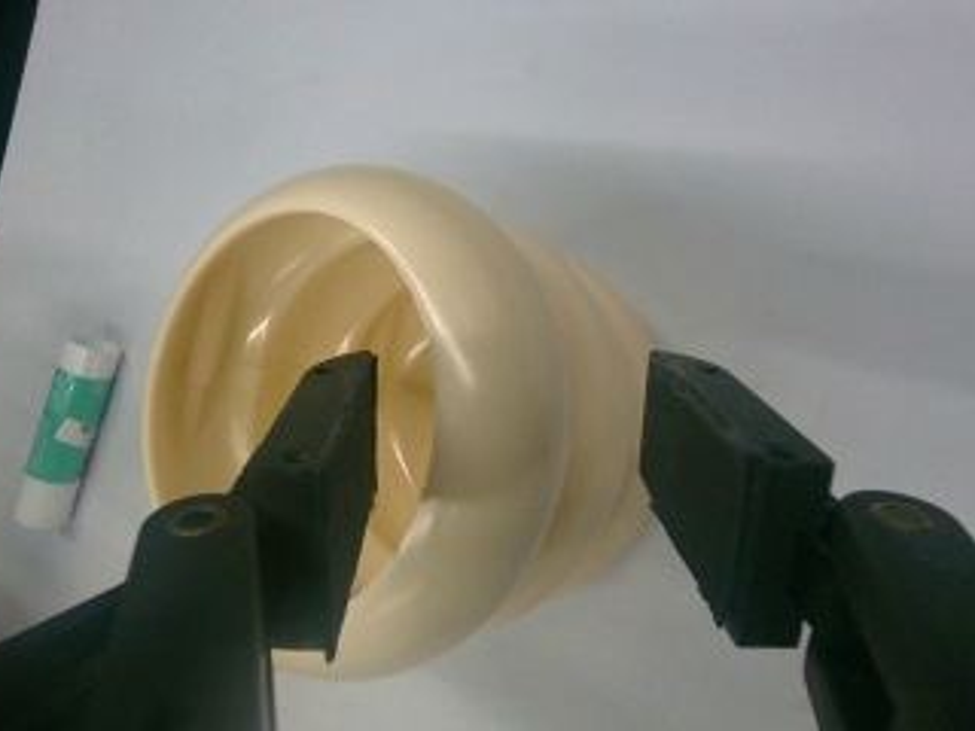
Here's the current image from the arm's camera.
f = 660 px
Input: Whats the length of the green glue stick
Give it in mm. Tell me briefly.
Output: Estimated 98 mm.
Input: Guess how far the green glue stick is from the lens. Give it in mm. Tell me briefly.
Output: 314 mm, roughly.
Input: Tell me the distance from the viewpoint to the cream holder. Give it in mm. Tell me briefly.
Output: Maybe 159 mm.
